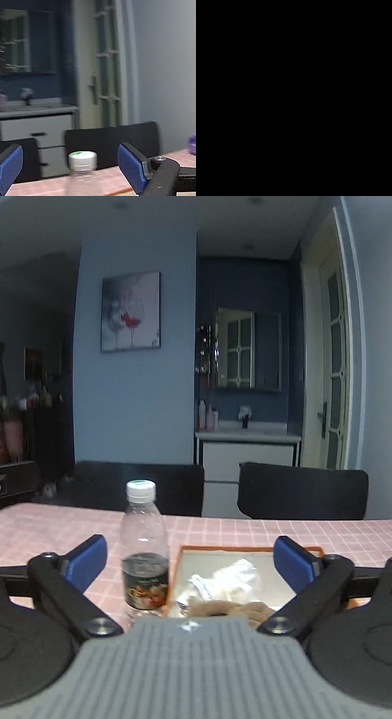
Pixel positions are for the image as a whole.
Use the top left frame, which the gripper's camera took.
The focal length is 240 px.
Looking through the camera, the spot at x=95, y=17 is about 208.1 cm away.
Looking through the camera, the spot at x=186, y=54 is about 105.2 cm away.
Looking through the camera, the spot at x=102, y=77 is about 207.1 cm away.
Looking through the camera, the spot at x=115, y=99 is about 187.9 cm away.
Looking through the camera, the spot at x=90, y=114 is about 223.3 cm away.
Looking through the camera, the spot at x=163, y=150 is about 125.0 cm away.
